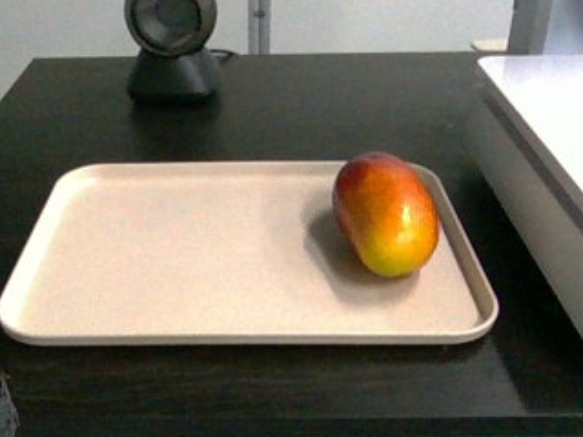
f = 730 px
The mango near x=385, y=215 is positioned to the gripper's right.
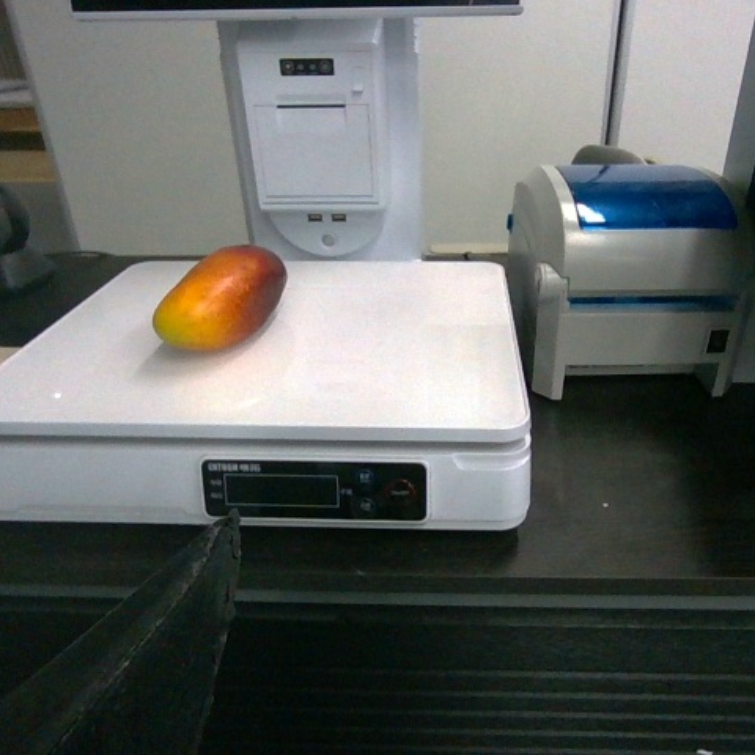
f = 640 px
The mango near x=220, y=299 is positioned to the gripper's left.
